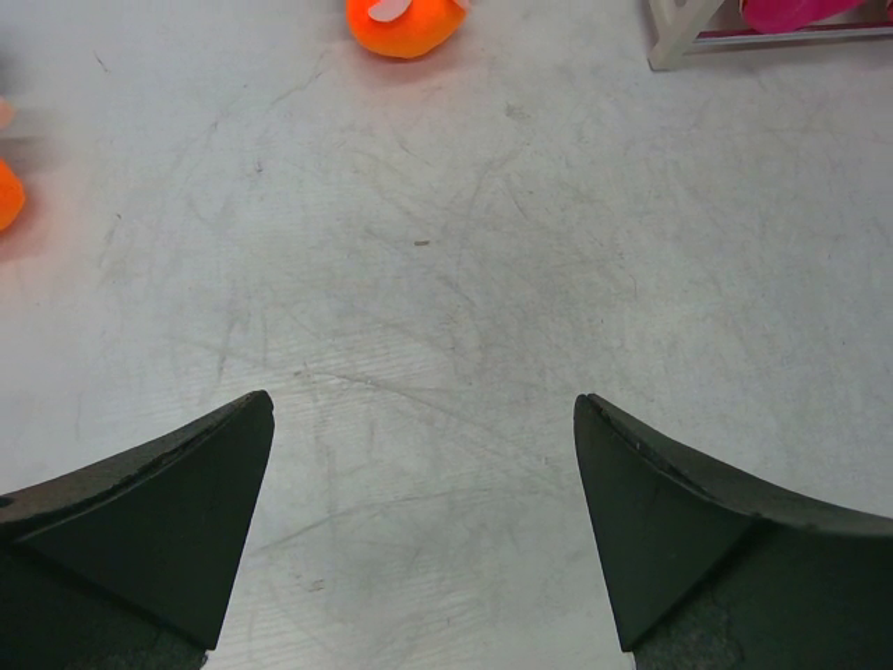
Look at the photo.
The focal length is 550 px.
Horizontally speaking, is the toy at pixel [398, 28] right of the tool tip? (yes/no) No.
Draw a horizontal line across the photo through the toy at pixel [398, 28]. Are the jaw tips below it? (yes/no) Yes.
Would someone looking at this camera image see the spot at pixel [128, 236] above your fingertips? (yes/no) Yes.
